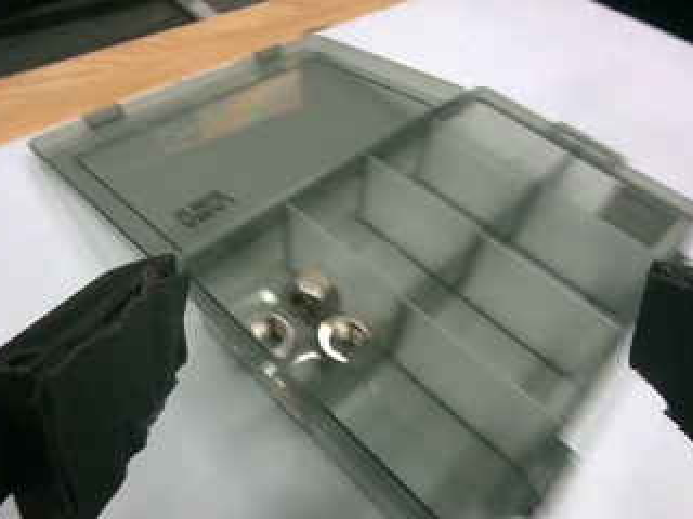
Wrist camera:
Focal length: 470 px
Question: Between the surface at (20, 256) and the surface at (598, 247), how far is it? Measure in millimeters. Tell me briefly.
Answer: The surface at (20, 256) lies at a distance from the surface at (598, 247) of about 259 mm.

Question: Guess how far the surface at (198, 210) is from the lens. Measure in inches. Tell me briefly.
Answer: The depth of the surface at (198, 210) is 8.9 in.

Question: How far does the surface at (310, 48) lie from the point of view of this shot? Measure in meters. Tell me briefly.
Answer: The surface at (310, 48) has a depth from the camera of 0.335 m.

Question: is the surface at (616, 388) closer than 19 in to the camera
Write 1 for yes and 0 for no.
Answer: 1

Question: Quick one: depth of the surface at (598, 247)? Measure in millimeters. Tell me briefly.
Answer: The surface at (598, 247) lies at roughly 210 mm from the camera.

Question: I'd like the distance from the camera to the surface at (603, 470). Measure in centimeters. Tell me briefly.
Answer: From the lens, the surface at (603, 470) is about 17.5 cm away.

